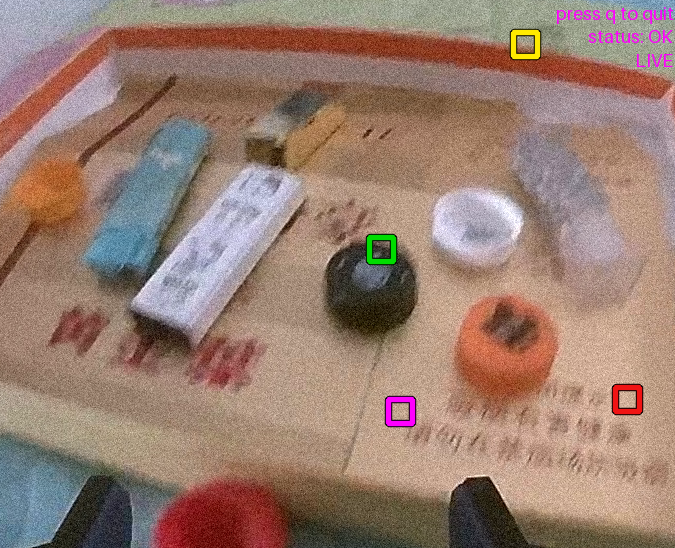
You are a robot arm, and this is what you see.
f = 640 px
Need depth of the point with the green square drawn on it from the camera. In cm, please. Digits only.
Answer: 20.5
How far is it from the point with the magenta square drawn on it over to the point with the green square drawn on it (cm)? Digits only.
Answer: 5.4
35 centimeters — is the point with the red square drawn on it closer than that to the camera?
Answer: yes
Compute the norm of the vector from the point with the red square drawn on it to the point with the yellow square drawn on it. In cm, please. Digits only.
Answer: 25.7
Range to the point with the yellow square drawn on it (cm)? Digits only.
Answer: 36.3
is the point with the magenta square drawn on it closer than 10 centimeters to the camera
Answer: no
